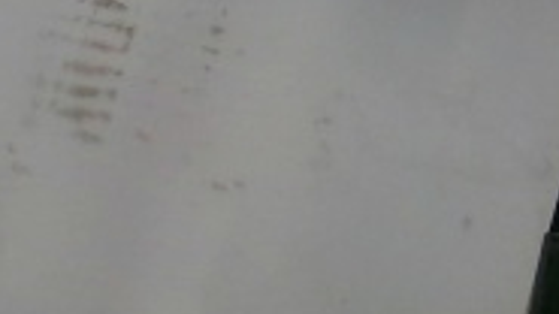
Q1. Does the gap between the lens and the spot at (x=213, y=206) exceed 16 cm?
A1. Yes

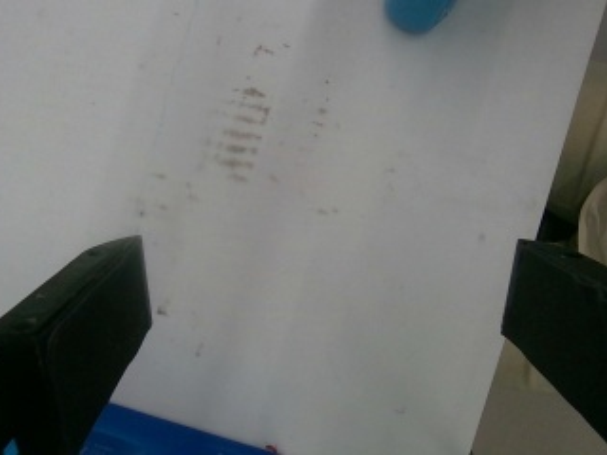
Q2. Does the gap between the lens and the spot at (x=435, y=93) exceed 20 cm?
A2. Yes

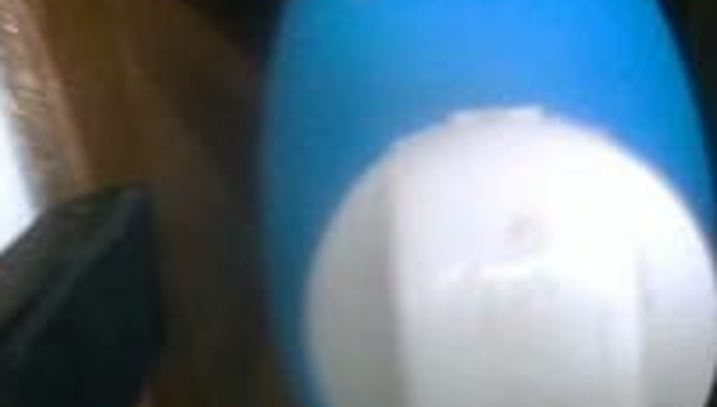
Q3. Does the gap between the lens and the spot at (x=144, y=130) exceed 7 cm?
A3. Yes

